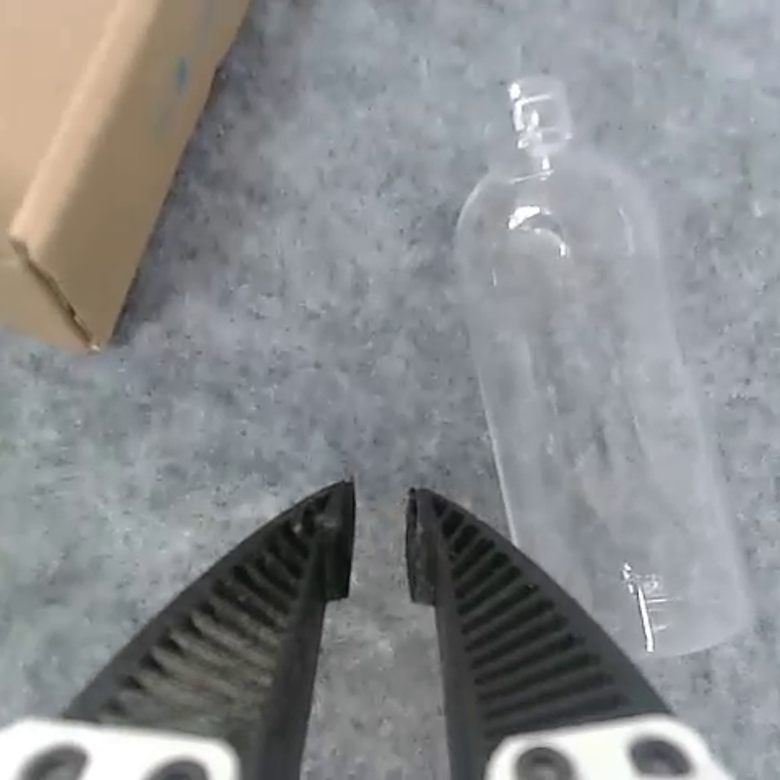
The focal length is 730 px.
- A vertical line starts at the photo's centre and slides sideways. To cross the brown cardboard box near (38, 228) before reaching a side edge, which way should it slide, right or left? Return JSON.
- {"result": "left"}
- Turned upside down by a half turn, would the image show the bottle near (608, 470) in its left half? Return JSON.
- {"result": "yes"}
